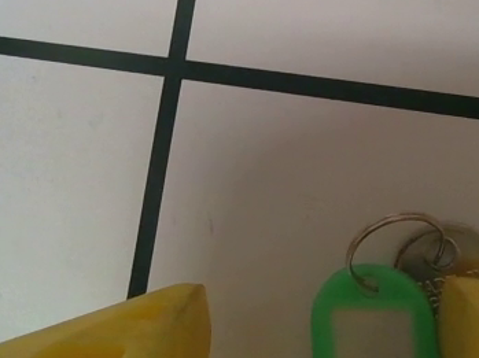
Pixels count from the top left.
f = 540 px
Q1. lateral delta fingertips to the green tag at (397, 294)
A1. 1.3cm to the right to line up with the green tag at (397, 294).

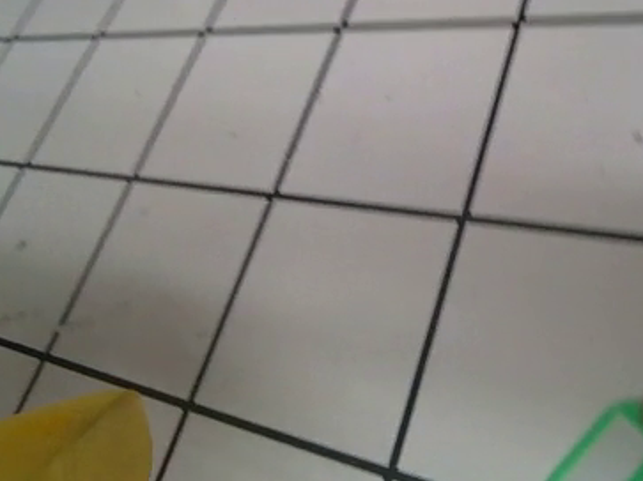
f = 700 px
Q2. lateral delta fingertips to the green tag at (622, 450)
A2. 6.6cm to the right to line up with the green tag at (622, 450).

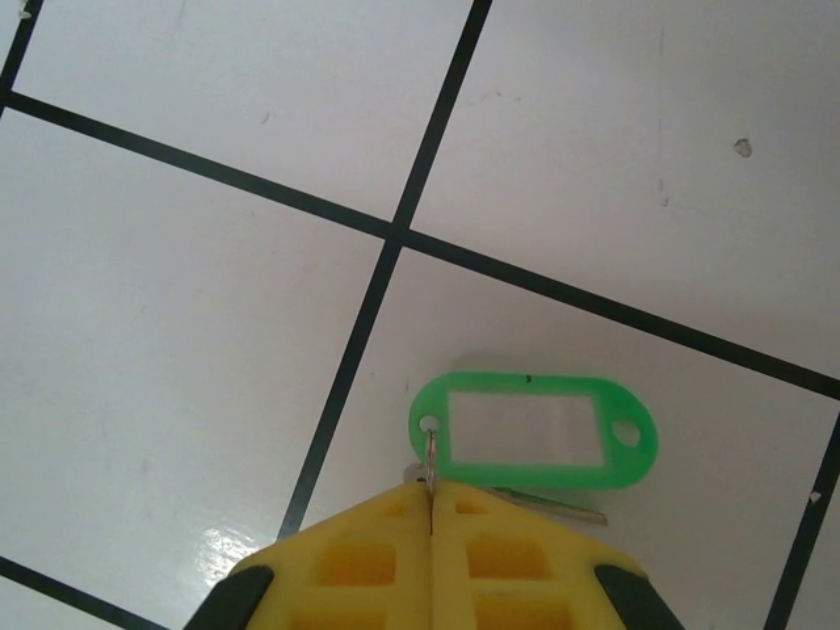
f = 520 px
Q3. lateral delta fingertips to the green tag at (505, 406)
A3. 1.6cm to the right to line up with the green tag at (505, 406).

